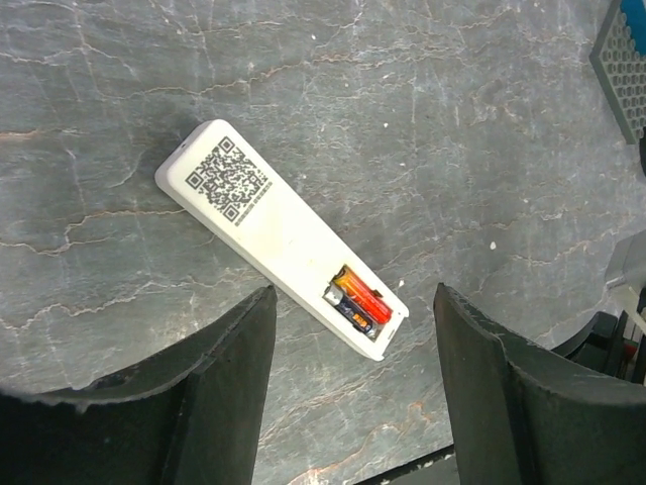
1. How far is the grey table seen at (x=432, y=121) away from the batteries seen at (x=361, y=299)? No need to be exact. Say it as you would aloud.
Thirteen centimetres
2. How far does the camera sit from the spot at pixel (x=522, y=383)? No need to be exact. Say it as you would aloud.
Seven centimetres
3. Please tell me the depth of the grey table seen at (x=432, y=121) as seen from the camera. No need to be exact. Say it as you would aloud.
Twenty-seven centimetres
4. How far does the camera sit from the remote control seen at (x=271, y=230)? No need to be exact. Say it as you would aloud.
Nineteen centimetres
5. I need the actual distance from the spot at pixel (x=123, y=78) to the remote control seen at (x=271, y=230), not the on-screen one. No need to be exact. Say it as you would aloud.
Eight centimetres
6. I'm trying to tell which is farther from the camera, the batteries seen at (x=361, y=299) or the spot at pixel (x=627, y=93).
The spot at pixel (x=627, y=93)
